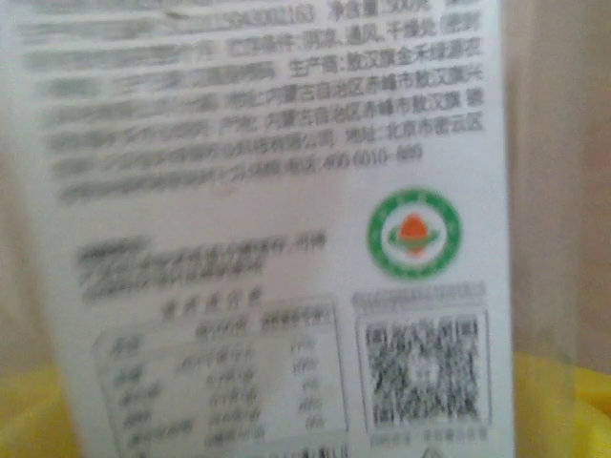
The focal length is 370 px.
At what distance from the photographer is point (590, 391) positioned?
7.0 cm
